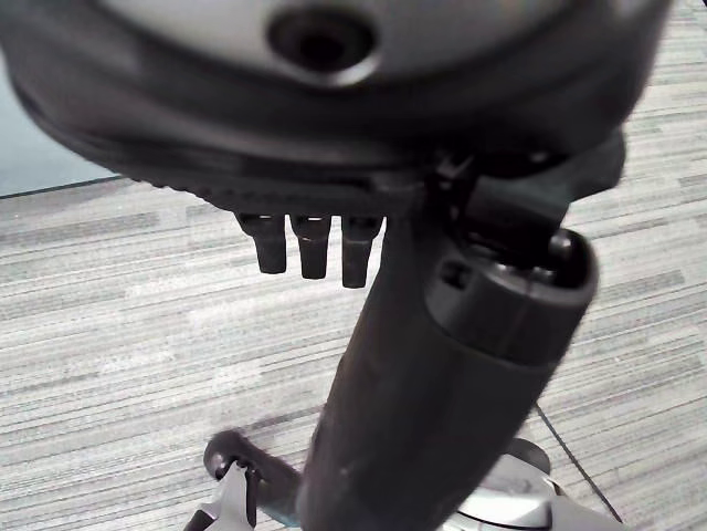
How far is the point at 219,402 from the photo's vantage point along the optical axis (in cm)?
58.8

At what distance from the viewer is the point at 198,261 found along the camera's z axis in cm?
64.9

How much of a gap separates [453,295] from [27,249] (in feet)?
2.805

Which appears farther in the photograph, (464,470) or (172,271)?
(172,271)

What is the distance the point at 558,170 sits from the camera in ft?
0.204

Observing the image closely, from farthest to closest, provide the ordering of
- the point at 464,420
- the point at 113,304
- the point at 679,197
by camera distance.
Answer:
the point at 679,197 → the point at 113,304 → the point at 464,420

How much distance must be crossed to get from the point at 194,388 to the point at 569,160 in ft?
2.160

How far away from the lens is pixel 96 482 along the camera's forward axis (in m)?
0.535

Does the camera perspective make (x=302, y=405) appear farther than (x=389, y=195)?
Yes

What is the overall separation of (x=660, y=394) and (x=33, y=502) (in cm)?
117.8

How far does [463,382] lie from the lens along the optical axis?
0.115 m

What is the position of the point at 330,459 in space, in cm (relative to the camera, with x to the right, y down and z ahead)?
(-1.2, 9.0, 16.6)

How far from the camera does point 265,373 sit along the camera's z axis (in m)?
0.610

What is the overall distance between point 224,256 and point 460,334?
2.110ft

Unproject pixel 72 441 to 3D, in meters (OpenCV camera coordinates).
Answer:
(-0.481, 0.273, 0.549)

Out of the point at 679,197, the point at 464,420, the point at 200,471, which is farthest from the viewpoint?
the point at 679,197

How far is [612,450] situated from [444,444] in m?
0.733

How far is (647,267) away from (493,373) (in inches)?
34.67

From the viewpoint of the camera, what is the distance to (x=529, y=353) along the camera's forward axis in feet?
0.343

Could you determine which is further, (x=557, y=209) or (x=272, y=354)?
(x=272, y=354)

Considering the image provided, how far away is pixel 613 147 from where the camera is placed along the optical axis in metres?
0.062

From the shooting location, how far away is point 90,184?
0.665 meters

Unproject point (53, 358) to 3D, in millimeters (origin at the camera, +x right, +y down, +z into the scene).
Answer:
(-539, 139, 578)
